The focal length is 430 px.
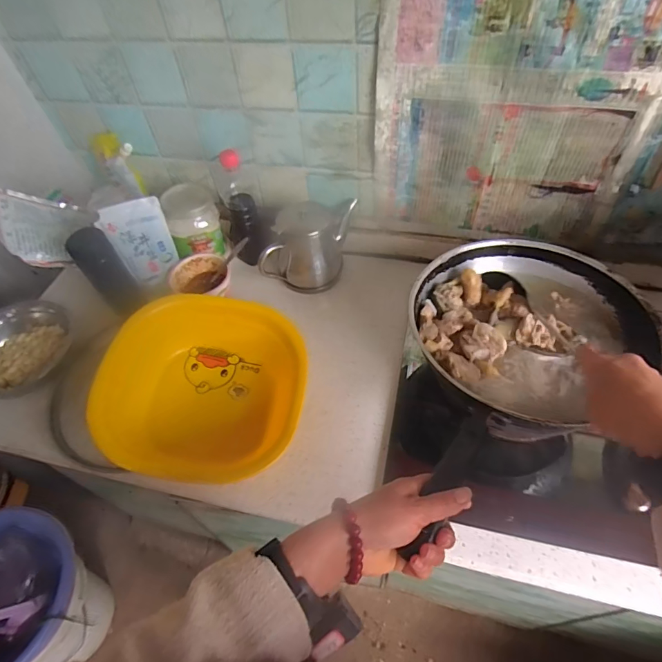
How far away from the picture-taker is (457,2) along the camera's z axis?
55.1 cm

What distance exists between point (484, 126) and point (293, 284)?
41.8 cm

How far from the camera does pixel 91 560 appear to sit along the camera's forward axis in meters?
1.315

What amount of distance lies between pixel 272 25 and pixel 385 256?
1.370ft

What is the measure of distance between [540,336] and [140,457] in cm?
54.7

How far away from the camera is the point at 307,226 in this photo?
29.23 inches

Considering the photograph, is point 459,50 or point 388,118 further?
point 388,118

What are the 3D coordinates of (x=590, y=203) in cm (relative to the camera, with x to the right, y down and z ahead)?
(43.2, -21.2, 70.9)

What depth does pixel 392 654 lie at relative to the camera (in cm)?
112.3

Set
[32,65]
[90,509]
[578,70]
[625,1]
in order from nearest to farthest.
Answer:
[625,1] < [578,70] < [32,65] < [90,509]

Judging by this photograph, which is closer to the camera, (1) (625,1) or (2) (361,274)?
(1) (625,1)

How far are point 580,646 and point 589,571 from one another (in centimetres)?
72.8

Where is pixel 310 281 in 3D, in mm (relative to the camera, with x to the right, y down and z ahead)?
(-39, -95, 820)

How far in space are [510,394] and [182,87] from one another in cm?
71.6

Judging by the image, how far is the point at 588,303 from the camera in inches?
24.59

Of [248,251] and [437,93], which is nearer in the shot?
[437,93]

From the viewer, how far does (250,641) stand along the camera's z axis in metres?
0.296

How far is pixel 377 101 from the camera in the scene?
661mm

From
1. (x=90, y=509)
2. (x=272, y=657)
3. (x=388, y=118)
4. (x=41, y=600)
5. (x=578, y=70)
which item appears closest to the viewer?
(x=272, y=657)

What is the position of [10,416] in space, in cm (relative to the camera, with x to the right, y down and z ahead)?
(-51.2, 13.6, 68.1)

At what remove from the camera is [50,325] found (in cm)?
78.9

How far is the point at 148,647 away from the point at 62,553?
85.2 cm

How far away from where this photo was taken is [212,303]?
685 mm
